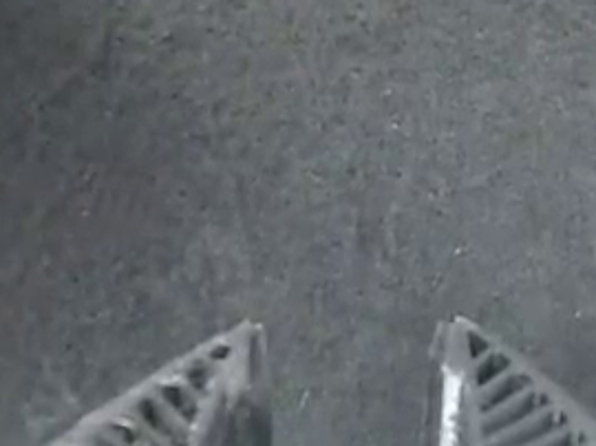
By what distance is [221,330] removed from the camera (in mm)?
168

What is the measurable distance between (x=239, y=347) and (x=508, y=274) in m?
0.067

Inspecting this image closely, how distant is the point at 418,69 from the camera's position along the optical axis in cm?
18.3

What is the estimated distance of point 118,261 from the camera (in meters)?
0.171

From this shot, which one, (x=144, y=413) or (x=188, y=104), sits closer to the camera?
(x=144, y=413)

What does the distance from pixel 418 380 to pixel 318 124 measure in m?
0.048

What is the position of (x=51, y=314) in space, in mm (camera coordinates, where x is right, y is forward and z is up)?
(-41, 168, -15)

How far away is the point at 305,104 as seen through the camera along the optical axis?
0.180 m

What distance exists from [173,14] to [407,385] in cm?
8.0

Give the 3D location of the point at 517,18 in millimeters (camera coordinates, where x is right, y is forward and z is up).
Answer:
(41, 187, 39)

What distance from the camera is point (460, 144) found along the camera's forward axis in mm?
179

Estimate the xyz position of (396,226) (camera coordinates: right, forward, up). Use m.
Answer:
(0.017, 0.174, -0.001)

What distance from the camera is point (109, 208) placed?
17.4 centimetres

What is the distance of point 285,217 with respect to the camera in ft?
0.571

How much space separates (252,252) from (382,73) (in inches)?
1.63

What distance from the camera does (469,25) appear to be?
0.611 ft

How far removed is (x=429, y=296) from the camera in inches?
6.73

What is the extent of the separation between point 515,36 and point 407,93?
2.4 cm

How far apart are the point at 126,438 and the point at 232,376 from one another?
0.060ft

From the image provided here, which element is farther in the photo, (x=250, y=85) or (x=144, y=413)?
(x=250, y=85)
